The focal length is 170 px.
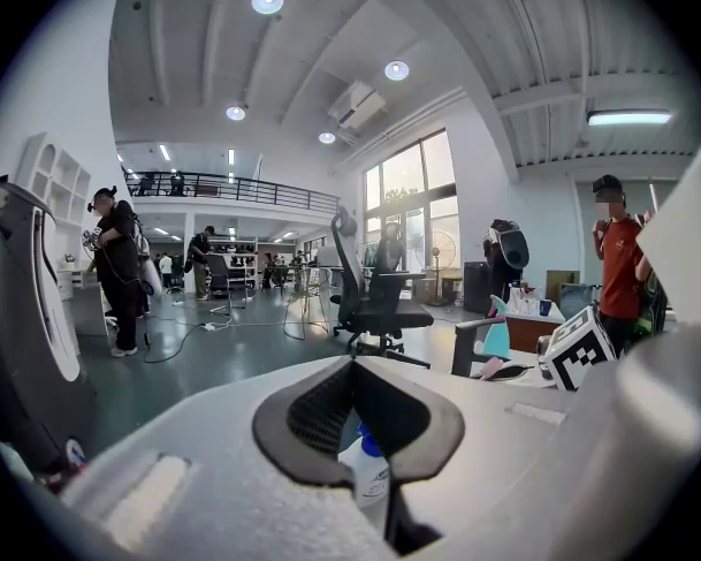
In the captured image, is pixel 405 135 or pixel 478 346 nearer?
pixel 478 346

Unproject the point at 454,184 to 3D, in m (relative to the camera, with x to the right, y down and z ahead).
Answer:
(2.450, -2.234, 3.418)

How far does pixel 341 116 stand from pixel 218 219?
4679 millimetres

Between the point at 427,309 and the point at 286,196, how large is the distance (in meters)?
5.275

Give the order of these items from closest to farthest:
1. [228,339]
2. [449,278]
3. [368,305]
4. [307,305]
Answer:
[368,305] → [228,339] → [307,305] → [449,278]

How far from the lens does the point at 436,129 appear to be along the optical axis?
3.401 metres

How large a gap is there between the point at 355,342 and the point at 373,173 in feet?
19.187

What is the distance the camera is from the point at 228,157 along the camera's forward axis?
4223mm

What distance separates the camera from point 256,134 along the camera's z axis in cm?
411.1

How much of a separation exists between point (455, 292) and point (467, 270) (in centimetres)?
64.1

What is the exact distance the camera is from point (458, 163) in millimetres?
3052

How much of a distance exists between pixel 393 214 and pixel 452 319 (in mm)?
3714

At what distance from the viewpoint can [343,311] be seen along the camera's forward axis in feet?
3.480

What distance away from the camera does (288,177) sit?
205.11 inches

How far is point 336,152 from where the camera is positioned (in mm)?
5742

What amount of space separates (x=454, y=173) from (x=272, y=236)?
642.4 cm

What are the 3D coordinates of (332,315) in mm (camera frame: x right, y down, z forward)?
(-276, 521, 2578)

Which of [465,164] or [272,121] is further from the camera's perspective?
[272,121]

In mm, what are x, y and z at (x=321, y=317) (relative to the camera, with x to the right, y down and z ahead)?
(-412, 531, 2449)

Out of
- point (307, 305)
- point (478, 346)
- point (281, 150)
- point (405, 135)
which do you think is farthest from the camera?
point (281, 150)

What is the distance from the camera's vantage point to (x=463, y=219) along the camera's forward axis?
318.9 cm

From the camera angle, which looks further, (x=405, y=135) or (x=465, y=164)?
(x=405, y=135)

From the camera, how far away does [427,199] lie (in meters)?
4.042
